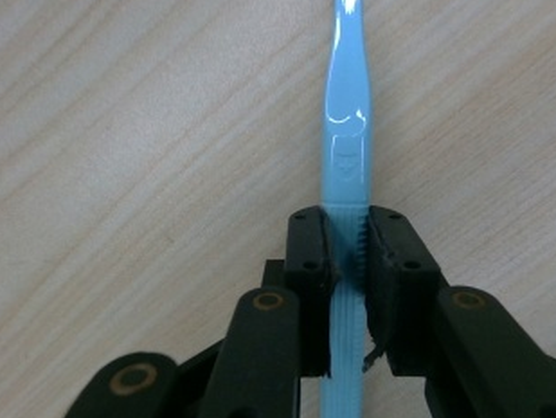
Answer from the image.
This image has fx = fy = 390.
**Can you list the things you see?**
I see a light-blue plastic handle, black gripper fingers and a surface with a wood-grain pattern.

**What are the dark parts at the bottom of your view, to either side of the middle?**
Black gripper fingers

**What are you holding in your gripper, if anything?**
I'm holding a slim light-blue plastic handle that looks like a toothbrush's.

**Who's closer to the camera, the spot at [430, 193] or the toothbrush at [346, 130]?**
The toothbrush at [346, 130].

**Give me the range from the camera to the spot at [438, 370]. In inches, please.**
2.6 inches.

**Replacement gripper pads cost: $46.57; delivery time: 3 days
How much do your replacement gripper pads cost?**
The replacement gripper pads cost $46.57.

